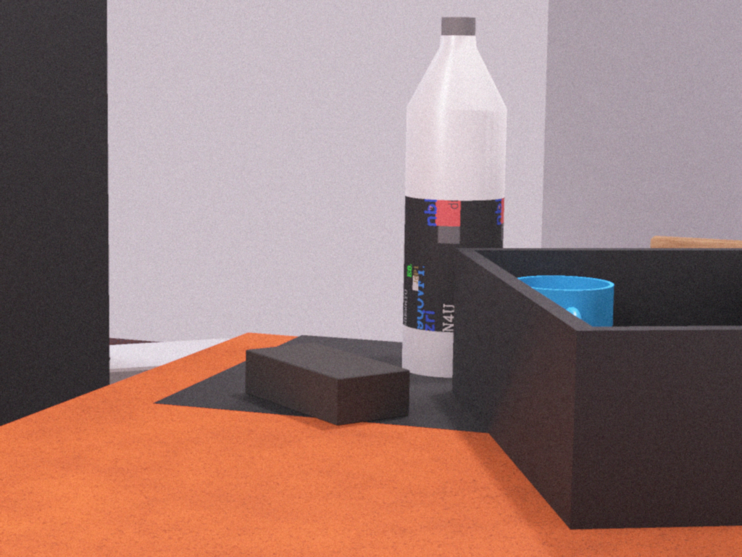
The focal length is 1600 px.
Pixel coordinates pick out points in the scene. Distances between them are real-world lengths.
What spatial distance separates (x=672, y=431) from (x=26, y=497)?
0.401 metres

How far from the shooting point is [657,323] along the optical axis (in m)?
1.348

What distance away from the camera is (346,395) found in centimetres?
121.1

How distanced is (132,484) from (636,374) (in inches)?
13.13

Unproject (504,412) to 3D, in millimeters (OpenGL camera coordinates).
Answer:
(95, -95, -1137)

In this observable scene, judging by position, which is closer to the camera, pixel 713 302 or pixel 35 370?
pixel 713 302

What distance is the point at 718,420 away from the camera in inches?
37.63

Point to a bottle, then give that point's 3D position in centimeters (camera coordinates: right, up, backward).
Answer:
[448, 189], at (6.7, 7.6, -137.7)

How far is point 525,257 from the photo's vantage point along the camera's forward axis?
132.5cm

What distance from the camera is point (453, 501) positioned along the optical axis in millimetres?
1011

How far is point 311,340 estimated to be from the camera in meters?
1.569

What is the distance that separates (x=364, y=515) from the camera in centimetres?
97.8

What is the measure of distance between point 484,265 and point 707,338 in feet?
0.980

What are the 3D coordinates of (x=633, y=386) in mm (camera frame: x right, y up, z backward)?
(155, -64, -946)

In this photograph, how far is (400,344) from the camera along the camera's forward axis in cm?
155.3

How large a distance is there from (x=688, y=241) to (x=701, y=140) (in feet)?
9.001

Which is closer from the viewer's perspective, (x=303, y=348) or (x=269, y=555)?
(x=269, y=555)

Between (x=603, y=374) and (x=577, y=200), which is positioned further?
(x=577, y=200)
